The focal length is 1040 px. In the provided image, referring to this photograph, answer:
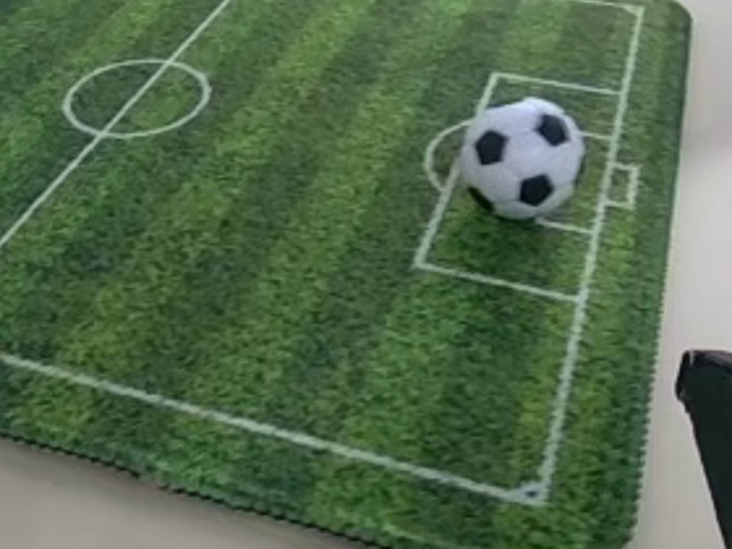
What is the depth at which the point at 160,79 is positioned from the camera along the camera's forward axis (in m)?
0.241

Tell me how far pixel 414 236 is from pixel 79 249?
63 millimetres

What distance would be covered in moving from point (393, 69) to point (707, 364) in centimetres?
15.7

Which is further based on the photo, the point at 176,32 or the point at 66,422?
the point at 176,32

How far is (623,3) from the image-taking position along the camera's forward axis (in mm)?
284

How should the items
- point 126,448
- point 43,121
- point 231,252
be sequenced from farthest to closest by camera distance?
point 43,121 → point 231,252 → point 126,448

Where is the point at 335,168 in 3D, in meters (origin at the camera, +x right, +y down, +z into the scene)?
(-0.007, -0.022, 0.214)

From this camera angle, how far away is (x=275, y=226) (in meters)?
0.197

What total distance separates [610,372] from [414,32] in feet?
0.406

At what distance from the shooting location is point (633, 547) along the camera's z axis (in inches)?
5.76

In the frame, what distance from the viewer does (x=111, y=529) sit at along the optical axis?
0.142 meters

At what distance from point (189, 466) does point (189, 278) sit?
4.4 centimetres

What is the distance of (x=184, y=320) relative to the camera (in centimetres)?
17.5

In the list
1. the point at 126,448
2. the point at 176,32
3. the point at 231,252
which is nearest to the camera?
the point at 126,448

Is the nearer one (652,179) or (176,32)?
(652,179)

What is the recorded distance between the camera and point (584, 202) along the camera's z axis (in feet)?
0.685

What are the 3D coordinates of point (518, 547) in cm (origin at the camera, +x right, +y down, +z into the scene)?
(2.1, 3.8, 14.3)

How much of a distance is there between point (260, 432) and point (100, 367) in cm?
3.0

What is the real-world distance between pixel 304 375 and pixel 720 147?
11.7 centimetres

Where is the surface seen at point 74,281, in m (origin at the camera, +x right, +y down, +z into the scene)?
(-0.052, 0.001, 0.181)

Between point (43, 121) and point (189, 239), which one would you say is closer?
point (189, 239)

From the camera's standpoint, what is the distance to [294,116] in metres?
0.230

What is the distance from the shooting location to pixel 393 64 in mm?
251
